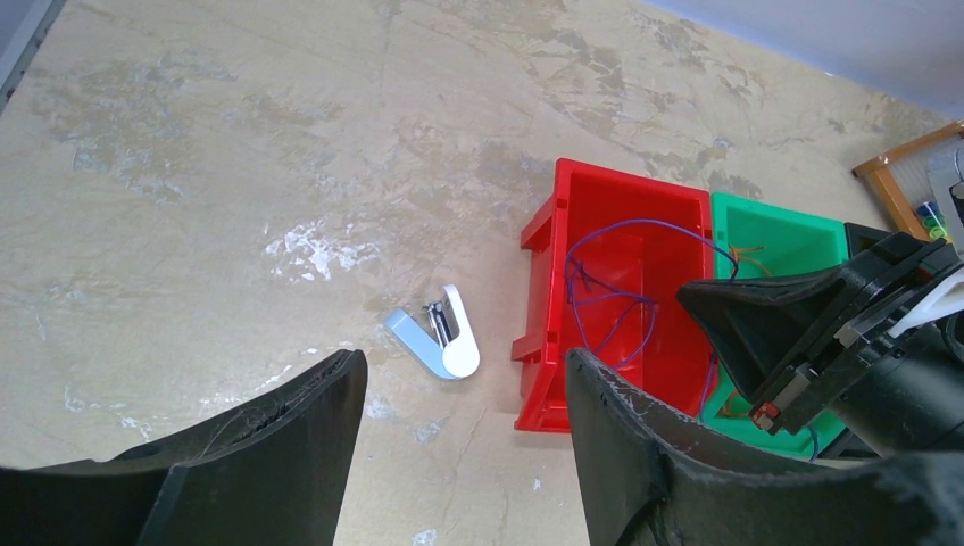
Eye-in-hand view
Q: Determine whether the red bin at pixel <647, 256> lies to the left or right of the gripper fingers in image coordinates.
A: Right
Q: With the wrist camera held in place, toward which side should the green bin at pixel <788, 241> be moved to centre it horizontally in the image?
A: Left
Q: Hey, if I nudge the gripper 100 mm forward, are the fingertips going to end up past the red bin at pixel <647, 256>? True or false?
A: False
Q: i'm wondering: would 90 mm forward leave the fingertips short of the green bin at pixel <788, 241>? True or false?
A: True
